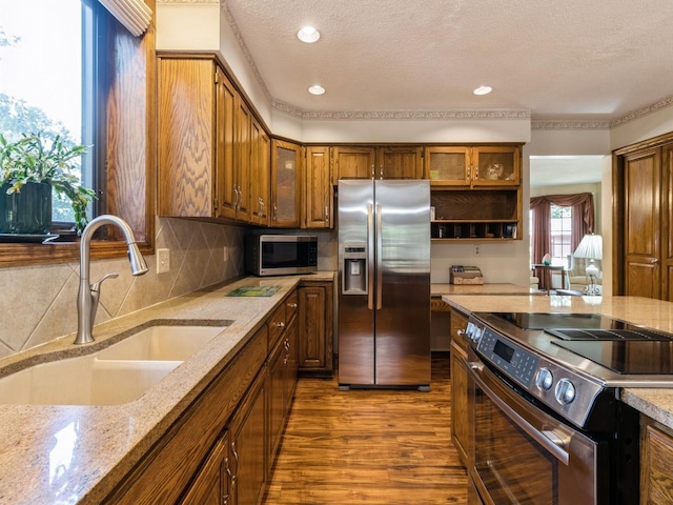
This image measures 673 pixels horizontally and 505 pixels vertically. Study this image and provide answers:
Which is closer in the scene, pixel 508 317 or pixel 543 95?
pixel 508 317

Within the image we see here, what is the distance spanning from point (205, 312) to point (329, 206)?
205 cm

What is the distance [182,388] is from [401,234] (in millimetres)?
2253

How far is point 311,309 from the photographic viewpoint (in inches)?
118

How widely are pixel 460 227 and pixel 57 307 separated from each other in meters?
3.34

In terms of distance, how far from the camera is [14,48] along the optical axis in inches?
45.6

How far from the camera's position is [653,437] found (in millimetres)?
673

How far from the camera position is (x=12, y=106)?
44.9 inches

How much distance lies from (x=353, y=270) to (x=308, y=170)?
120cm

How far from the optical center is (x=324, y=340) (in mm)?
3027

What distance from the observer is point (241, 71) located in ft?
7.20

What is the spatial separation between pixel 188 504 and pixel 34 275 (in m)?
0.85

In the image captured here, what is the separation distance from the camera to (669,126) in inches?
121

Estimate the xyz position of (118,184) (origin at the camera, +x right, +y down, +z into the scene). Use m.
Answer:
(-1.09, -0.34, 1.64)

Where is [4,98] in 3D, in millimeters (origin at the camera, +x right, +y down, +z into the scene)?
(-1134, -526, 1115)

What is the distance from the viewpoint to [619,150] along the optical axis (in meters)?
3.55

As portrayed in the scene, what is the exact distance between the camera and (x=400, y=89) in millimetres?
2895

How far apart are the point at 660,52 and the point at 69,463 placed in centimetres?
372

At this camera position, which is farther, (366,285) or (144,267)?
(366,285)

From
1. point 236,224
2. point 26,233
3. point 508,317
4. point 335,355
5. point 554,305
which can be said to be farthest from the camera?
point 335,355

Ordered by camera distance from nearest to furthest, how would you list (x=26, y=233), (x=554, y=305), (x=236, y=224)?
(x=26, y=233), (x=554, y=305), (x=236, y=224)

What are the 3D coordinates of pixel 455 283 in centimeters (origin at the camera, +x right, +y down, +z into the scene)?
(128, 33, 350)
